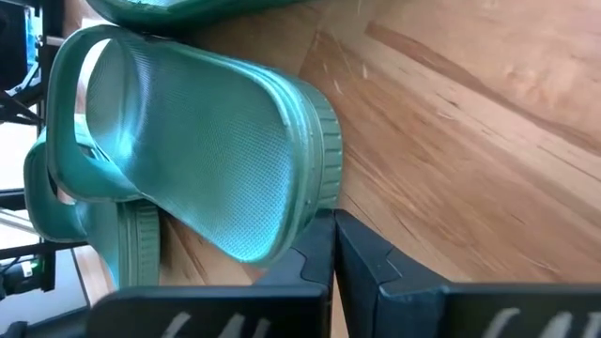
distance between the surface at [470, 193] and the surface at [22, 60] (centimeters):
62.2
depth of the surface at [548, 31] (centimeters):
7.3
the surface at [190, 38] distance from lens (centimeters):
18.6
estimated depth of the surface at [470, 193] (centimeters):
8.8
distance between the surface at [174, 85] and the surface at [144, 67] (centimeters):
3.3
